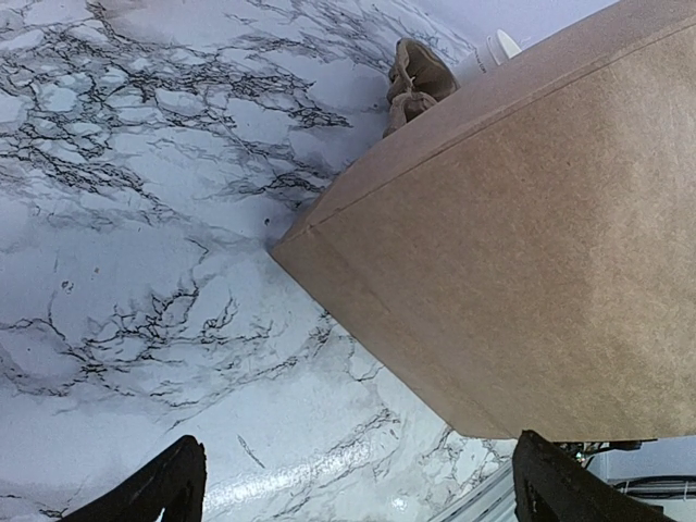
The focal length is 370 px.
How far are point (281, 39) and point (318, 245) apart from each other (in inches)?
9.33

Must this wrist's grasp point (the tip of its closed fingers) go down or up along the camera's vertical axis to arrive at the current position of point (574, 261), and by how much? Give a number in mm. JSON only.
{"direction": "up", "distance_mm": 56}

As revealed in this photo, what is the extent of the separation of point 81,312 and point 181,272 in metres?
0.07

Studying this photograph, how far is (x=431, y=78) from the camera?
414 millimetres

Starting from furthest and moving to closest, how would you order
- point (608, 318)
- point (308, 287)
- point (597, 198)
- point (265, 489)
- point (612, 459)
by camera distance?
point (612, 459)
point (308, 287)
point (265, 489)
point (608, 318)
point (597, 198)

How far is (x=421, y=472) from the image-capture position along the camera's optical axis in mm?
289

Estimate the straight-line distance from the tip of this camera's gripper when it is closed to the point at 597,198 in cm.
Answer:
12.1

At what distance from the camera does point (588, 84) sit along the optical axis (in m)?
0.09

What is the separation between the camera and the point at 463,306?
19.6 centimetres

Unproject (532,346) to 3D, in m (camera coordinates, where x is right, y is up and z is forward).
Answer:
(0.100, -0.044, 0.189)

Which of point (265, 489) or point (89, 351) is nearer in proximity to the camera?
point (89, 351)

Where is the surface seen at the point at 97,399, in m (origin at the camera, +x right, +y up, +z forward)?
(-0.144, -0.074, 0.162)

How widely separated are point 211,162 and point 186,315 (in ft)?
0.36

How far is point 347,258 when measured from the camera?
214 millimetres

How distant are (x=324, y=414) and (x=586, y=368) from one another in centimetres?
17.7

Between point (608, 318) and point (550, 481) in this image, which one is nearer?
point (550, 481)

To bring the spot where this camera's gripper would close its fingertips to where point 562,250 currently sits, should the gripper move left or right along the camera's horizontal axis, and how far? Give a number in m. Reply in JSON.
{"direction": "right", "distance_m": 0.087}

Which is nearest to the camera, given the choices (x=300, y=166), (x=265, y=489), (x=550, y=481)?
(x=550, y=481)

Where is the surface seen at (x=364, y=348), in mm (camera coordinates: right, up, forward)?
(8, -63, 285)

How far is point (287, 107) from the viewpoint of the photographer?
29.6cm

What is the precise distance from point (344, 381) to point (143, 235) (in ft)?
0.57

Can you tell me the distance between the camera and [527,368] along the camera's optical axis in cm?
20.4

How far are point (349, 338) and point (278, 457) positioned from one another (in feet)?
0.34

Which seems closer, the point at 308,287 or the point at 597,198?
the point at 597,198

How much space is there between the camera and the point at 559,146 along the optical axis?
111mm

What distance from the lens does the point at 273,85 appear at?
0.958 feet

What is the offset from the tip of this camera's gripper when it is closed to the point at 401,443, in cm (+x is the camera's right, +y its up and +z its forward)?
(3.8, -9.4, 19.0)
